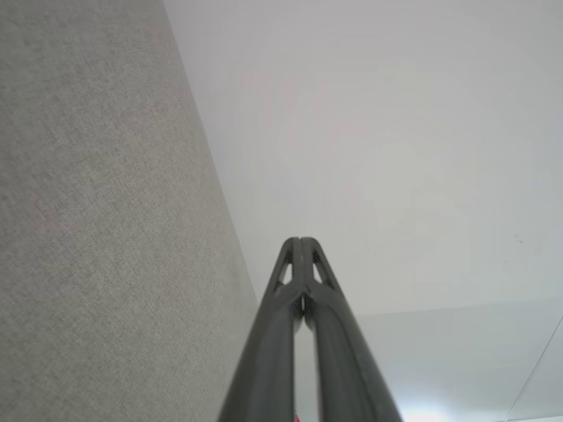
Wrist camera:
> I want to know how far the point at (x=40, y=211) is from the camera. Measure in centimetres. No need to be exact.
around 16 cm
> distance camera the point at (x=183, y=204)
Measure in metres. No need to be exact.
around 0.31 m
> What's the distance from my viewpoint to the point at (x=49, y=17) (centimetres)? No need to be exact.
around 18 cm
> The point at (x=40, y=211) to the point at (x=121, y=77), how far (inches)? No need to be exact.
around 5 in
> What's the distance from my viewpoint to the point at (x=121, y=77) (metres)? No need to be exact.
around 0.24 m
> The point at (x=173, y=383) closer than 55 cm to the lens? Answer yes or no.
yes
